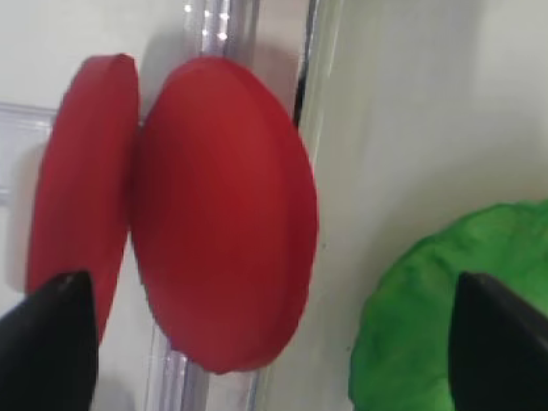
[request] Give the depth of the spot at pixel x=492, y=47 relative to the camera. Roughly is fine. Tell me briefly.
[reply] Looks like 20 centimeters.
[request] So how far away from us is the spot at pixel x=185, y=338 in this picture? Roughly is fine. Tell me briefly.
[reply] About 17 centimeters.
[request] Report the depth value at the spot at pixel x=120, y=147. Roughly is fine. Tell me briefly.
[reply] Roughly 15 centimeters.
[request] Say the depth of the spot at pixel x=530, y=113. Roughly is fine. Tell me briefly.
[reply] About 21 centimeters.
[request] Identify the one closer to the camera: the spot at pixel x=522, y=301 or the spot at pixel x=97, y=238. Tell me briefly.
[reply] Should be the spot at pixel x=522, y=301.
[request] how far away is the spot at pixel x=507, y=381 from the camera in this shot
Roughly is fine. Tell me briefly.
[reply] 10 centimeters, roughly.
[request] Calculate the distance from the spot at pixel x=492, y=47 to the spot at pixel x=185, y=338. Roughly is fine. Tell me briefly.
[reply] Just about 13 centimeters.
